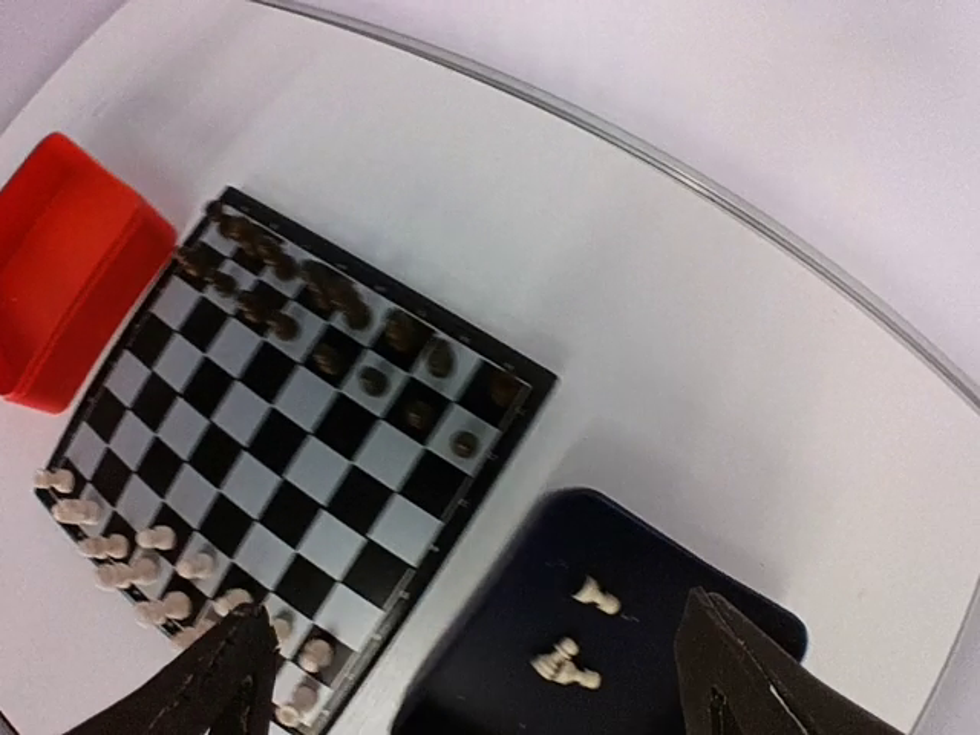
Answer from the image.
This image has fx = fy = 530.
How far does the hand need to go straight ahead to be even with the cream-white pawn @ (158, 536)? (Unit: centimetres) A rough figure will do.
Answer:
15 centimetres ahead.
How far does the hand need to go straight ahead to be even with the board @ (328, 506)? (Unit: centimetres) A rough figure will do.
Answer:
17 centimetres ahead.
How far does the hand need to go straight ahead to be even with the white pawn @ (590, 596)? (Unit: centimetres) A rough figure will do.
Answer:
13 centimetres ahead.
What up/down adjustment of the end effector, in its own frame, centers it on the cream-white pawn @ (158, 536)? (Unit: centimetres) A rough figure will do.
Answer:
It's 13 centimetres down.
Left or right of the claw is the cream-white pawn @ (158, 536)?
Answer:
Left, no doubt.
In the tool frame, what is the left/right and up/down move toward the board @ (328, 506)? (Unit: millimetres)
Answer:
You'd move 87 millimetres to the left and 117 millimetres down.
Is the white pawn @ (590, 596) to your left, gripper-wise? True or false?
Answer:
False
